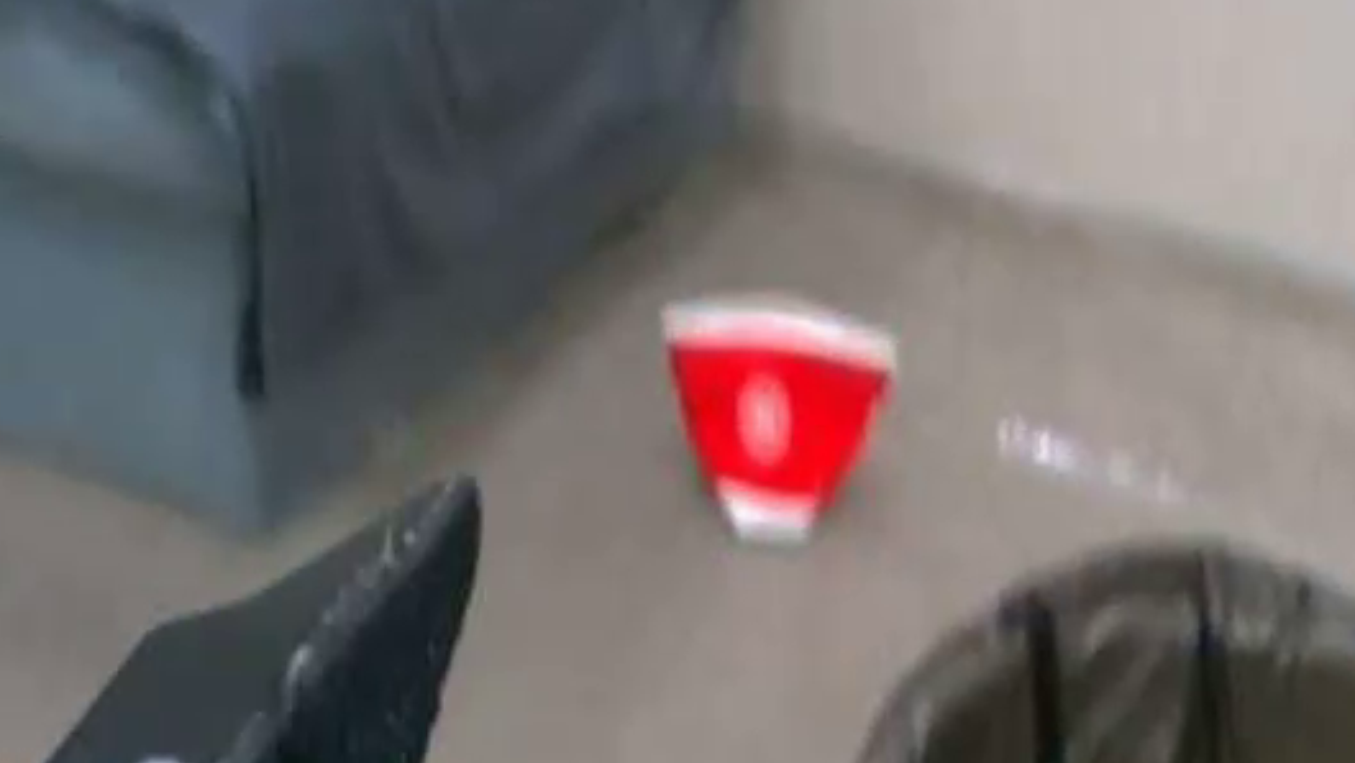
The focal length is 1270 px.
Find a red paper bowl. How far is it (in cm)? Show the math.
Position in the image: (782, 382)
Edges: (685, 419), (872, 419)
Span in pixels = 872 − 685 = 187 px
True span ≈ 12.6 cm
Distance from the camera = focal length × true span ÷ span in pixels = 1270 × 12.6 ÷ 187 = 85.6 cm
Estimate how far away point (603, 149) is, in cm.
102.1
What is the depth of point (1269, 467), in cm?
102.1
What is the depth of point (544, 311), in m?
1.035
